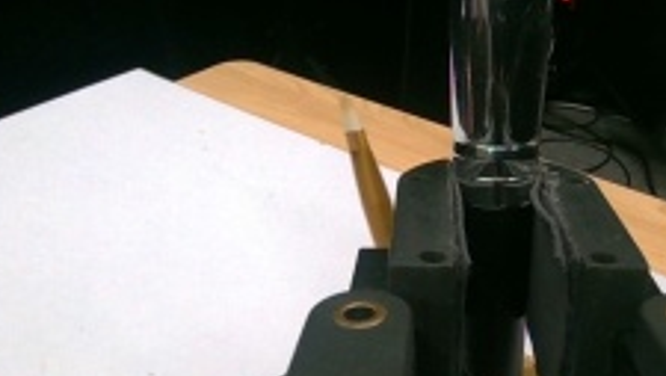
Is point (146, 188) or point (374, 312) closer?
point (374, 312)

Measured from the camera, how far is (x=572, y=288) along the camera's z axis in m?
0.070

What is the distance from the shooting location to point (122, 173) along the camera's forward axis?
420mm

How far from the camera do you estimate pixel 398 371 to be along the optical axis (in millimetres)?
61

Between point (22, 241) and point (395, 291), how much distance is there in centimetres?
33.8

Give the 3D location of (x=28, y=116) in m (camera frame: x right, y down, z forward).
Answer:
(-0.209, -0.049, 0.490)

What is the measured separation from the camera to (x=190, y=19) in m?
1.319

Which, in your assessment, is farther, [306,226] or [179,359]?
[306,226]

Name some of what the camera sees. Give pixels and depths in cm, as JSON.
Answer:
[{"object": "brush", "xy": [501, 28], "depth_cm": 8.4}]

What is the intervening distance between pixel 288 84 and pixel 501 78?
0.486 meters

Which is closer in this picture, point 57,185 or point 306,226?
point 306,226

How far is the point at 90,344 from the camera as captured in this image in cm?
29.9

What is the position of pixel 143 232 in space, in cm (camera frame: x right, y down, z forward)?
(-10.0, 2.4, 36.8)

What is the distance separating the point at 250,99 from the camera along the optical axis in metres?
0.539

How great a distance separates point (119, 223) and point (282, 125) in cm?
15.9

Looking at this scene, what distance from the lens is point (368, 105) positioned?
0.518 meters

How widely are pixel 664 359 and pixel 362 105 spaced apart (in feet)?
1.533

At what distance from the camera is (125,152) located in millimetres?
441
